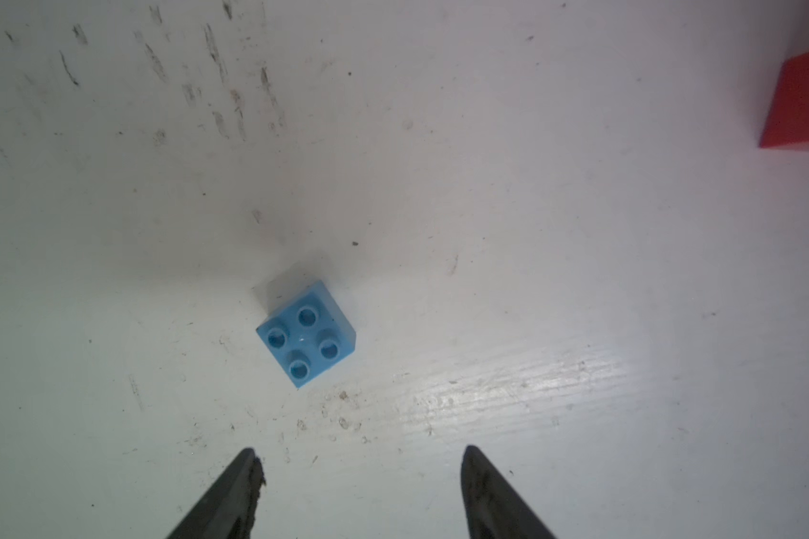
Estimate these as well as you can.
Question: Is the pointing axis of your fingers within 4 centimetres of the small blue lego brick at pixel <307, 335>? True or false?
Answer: True

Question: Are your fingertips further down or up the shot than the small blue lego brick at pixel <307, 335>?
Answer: Down

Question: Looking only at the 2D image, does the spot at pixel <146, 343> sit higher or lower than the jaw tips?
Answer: Higher

